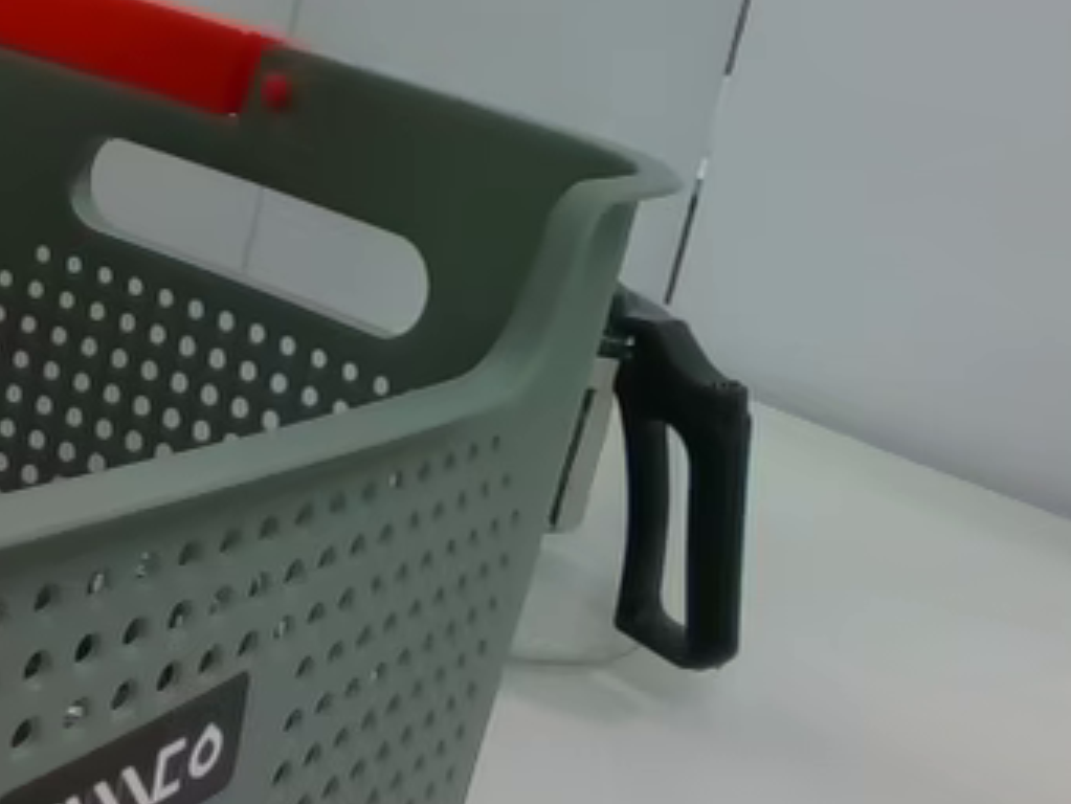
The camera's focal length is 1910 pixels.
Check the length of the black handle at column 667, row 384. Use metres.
0.110 m
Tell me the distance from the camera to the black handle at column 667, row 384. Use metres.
0.596 m
